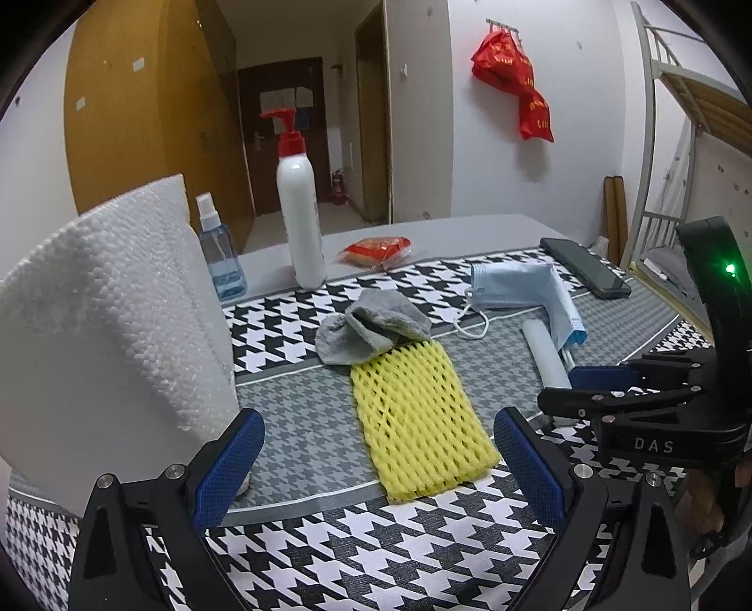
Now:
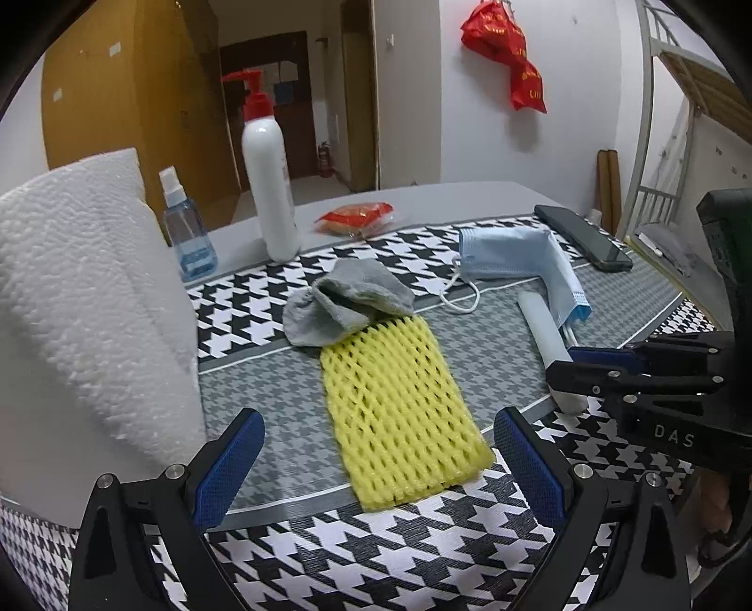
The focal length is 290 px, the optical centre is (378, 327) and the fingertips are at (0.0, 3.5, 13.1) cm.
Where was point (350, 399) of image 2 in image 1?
[378, 409]
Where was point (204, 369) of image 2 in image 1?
[240, 382]
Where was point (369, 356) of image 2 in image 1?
[394, 374]
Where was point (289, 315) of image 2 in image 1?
[322, 337]
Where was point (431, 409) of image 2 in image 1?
[447, 418]
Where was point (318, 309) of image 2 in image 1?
[349, 332]
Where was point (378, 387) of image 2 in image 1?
[402, 400]
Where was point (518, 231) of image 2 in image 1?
[524, 265]
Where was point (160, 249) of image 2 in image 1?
[204, 270]
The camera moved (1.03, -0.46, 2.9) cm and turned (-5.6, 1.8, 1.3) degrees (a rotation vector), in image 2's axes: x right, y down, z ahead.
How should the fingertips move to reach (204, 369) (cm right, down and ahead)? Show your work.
Match in image 1: (240, 382)
Lens distortion: too large to triangulate
Depth ≈ 18.2 cm
Right of the camera ≈ -12.7 cm
Down from the camera ≈ 3.1 cm
Offset = (right, down, depth) − fingertips = (-12.7, 3.1, 18.2) − (0.0, 3.5, 13.1) = (-12.7, -0.4, 5.1) cm
Is that point where the fingertips would close? no
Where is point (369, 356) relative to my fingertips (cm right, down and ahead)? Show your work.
Match in image 1: (394, 374)
Lens distortion: small
Without the rotation = (394, 374) rotated by (5.6, -1.8, -1.3) degrees = (385, 345)
Shift in x = 385 − 369 = 16 px
Pixels from centre = 385 − 378 = 7 px
Depth = (focal length × move right − pixels from centre × move ahead) / shift = (290 × 1.03 − 7 × 2.9) / 16 = (298.7 − 20.3) / 16 = 278.4 / 16 = 17.4 cm
Right of the camera = (x − centre x) × depth / focal length = (369 − 378) × 17.4 / 290 = -0.5 cm
Down from the camera = (y − centre y) × depth / focal length = (356 − 327) × 17.4 / 290 = 1.7 cm
Offset = (right, down, depth) − fingertips = (-0.5, 1.7, 17.4) − (0.0, 3.5, 13.1) = (-0.5, -1.8, 4.3) cm
Is that point where the fingertips would close? no
